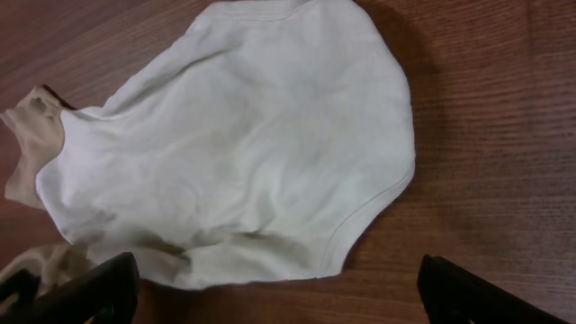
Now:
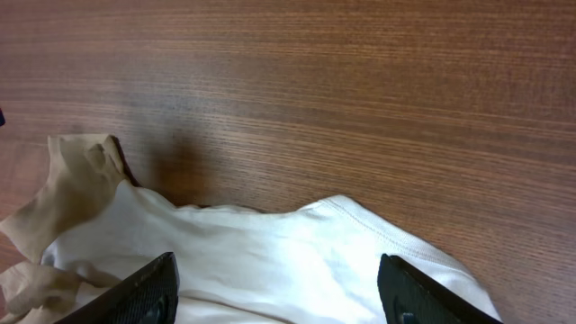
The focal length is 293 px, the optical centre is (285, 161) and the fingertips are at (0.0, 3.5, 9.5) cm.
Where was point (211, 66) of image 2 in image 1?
out of view
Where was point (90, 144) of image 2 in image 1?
[28, 101]
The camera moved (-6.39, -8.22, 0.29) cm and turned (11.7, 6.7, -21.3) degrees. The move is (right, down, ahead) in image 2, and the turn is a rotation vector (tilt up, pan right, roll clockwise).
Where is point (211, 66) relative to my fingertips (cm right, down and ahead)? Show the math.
In image 1: out of view, so can't triangulate
Depth ≈ 25.1 cm
Right of the camera = (x − centre x) × depth ÷ focal length = (211 − 285) × 25.1 ÷ 293 = -6.3 cm
Down from the camera = (y − centre y) × depth ÷ focal length = (66 − 161) × 25.1 ÷ 293 = -8.1 cm
From the fingertips = (right, down, depth) − fingertips = (-6.3, -8.1, 25.1) − (0.0, 3.5, 9.5) = (-6.3, -11.6, 15.6) cm
Would closing now pinch that exact spot? no
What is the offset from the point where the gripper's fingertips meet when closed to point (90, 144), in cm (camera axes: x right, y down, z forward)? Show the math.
In image 1: (28, 101)
Lens distortion: small
With the camera's turn undone = (28, 101) rotated by (-11.7, -6.7, 21.3) degrees = (11, 57)
Parallax in y = 57 − 144 = -87 px
Pixels from centre = 57 − 161 = -104 px
Depth = (focal length × move down − pixels from centre × move ahead) ÷ parallax = (293 × (-8.22) − (-104) × 0.29) ÷ (-87) = (-2408.46 − (-30.16)) ÷ (-87) = -2378.3 ÷ (-87) = 27.3 cm
Right of the camera ≈ -18.3 cm
Down from the camera ≈ -1.6 cm
From the fingertips = (right, down, depth) − fingertips = (-18.3, -1.6, 27.3) − (0.0, 3.5, 9.5) = (-18.3, -5.1, 17.8) cm
Would closing now pinch that exact spot? no
